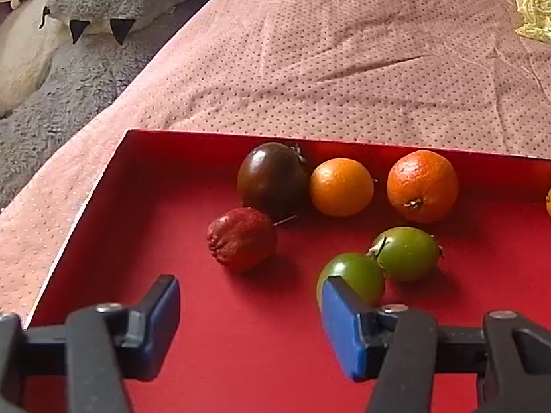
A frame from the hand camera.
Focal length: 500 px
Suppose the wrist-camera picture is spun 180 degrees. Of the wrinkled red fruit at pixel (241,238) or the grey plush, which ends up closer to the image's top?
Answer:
the wrinkled red fruit
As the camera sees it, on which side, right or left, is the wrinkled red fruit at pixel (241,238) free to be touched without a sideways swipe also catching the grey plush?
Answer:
right
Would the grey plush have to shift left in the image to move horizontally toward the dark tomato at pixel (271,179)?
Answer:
no
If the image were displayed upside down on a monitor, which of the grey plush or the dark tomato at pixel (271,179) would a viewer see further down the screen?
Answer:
the grey plush
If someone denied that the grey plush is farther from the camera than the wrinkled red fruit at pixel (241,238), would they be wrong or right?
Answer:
wrong
